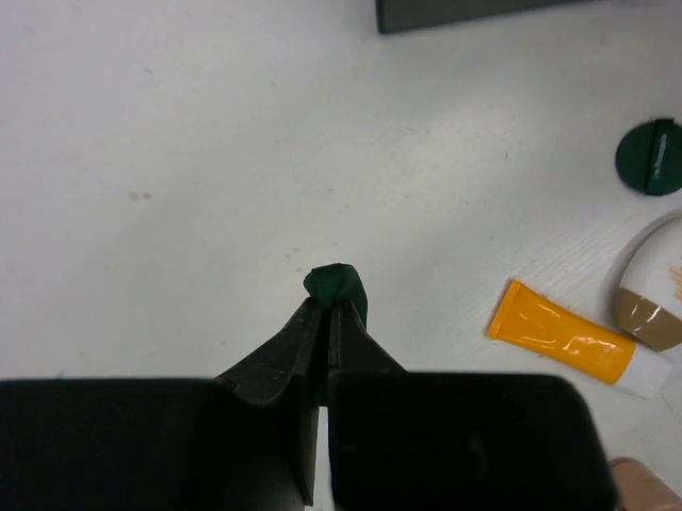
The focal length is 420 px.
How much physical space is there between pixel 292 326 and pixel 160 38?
31.2 cm

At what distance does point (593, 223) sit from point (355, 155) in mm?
179

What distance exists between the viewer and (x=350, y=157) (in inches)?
12.28

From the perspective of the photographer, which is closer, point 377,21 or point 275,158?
point 377,21

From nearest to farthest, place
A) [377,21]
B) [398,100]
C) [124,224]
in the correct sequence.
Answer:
[377,21], [398,100], [124,224]

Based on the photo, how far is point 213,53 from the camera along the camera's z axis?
0.318m

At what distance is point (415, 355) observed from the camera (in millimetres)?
315

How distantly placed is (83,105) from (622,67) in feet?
1.338

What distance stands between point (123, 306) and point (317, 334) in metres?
0.285

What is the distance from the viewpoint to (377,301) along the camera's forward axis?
315 millimetres

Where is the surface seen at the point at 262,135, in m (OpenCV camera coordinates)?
(-0.062, -0.096, 0.318)

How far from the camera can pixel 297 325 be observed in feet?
0.371

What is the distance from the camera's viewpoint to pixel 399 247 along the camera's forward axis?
0.312 metres

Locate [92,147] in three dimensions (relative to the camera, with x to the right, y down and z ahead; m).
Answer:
(-0.203, -0.091, 0.332)

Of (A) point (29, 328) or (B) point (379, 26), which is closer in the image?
(B) point (379, 26)

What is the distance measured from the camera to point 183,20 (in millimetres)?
319

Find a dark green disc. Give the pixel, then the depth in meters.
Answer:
(336, 287), 0.133 meters

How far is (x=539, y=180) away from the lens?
299 millimetres
